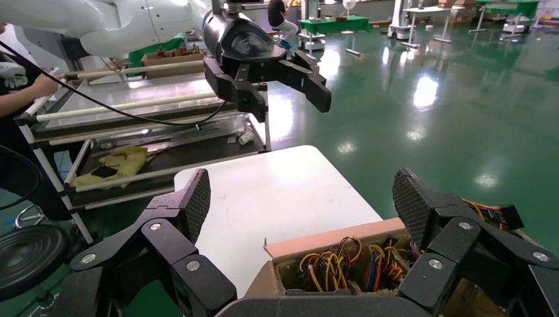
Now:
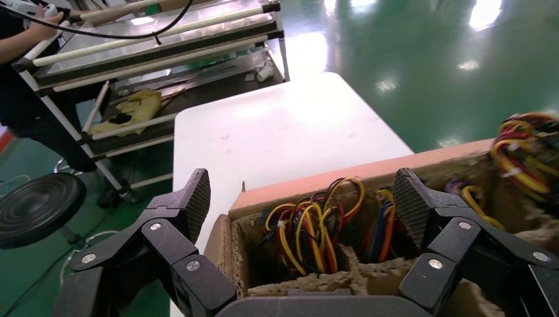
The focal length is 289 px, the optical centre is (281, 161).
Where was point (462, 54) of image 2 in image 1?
[409, 130]
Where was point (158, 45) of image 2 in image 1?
[157, 110]
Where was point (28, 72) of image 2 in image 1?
[27, 126]
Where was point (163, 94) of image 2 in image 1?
[148, 150]
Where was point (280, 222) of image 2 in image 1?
[310, 266]
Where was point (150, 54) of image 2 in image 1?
[149, 117]
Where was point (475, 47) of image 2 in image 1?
[419, 125]
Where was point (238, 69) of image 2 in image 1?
[220, 132]
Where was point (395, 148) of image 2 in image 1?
[368, 213]
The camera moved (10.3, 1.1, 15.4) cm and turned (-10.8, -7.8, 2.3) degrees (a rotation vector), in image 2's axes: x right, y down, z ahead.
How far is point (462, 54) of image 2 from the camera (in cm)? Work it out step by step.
Same point in image 1: (409, 130)
Lens distortion: small
Without the rotation = (409, 130) rotated by (10.8, 7.8, -2.3) degrees = (464, 62)
Parallax in y = 62 − 54 = 8 px, too small to triangulate
Estimated depth ≈ 244.0 cm
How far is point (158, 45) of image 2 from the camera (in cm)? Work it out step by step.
Same point in image 1: (157, 110)
Lens distortion: small
Without the rotation = (157, 110) rotated by (10.8, 7.8, -2.3) degrees = (193, 60)
Parallax in x = 193 − 158 = 35 px
Pixels from centre = 193 − 281 = -88 px
Depth = (focal length × move right − pixels from centre × move ahead) / parallax = (289 × 10.3 − (-88) × 15.4) / 35 = (2976.7 − (-1355.2)) / 35 = 4331.9 / 35 = 123.8 cm
